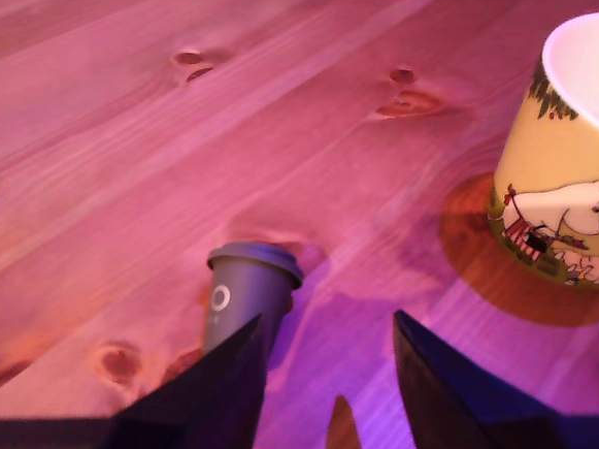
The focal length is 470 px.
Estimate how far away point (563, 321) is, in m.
0.188
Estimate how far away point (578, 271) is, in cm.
18.6
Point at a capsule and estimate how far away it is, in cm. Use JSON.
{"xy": [243, 297], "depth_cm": 15.8}
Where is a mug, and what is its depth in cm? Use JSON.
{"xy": [575, 179], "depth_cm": 15.6}
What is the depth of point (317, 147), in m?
0.245
